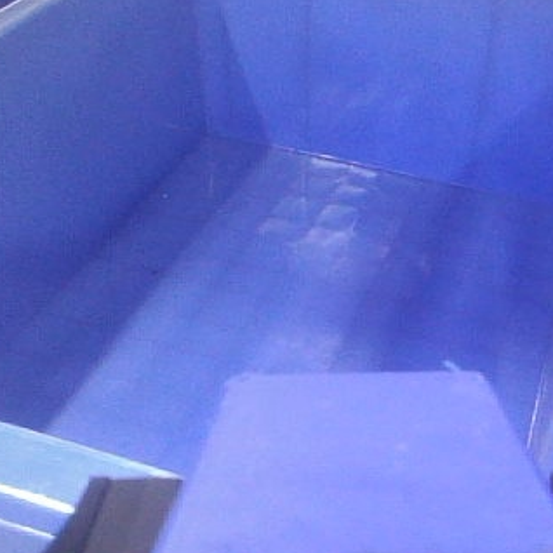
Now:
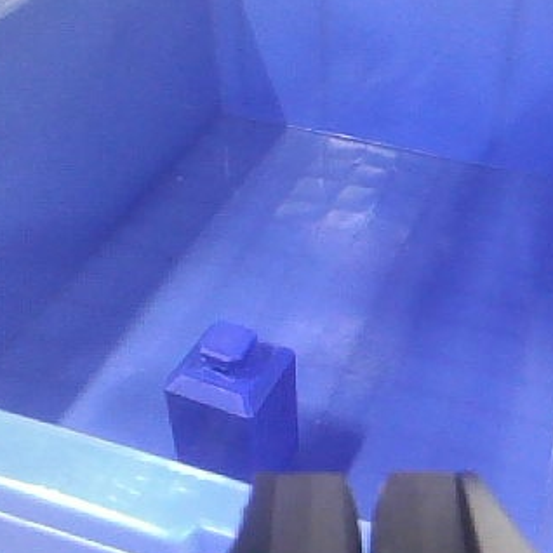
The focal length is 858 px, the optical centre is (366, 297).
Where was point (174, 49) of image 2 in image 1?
[161, 71]
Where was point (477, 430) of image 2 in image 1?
hidden
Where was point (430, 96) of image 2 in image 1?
[410, 119]
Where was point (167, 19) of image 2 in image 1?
[154, 42]
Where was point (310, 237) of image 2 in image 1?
[292, 254]
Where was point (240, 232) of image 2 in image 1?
[224, 249]
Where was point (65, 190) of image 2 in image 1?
[52, 207]
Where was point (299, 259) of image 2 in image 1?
[281, 276]
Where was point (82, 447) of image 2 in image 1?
[68, 454]
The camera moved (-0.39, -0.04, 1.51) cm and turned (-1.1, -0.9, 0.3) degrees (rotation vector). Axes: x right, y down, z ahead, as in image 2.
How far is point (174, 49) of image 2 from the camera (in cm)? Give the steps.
Same point in image 1: (161, 71)
Lens distortion: small
Without the rotation = (161, 71) rotated by (1.1, 0.9, -0.3) degrees = (173, 55)
Disparity in y = 55 − 49 = 6 px, too small to triangulate
Depth by eye ≈ 58.9 cm
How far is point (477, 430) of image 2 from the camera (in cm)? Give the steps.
Same point in image 1: hidden, so can't triangulate
Depth by eye ≈ 45.8 cm
